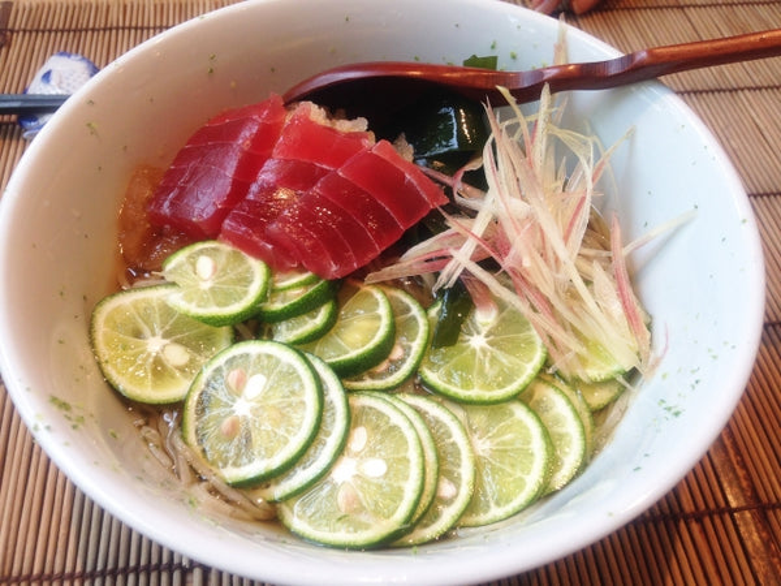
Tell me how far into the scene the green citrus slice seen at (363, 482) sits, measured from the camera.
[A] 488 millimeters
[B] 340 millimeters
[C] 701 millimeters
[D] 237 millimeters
D
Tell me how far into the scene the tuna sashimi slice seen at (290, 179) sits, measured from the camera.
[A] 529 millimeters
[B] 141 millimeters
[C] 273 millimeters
C
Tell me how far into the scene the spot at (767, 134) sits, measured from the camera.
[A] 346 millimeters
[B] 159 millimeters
A
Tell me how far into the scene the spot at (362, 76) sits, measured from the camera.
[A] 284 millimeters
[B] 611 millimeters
A
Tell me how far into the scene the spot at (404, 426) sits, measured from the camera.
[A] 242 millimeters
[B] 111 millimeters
A
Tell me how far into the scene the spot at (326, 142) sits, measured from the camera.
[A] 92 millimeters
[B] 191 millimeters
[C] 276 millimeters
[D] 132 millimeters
C
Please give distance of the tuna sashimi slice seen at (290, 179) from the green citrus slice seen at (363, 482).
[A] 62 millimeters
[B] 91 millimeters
B
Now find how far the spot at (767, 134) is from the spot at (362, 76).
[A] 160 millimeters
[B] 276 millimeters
A
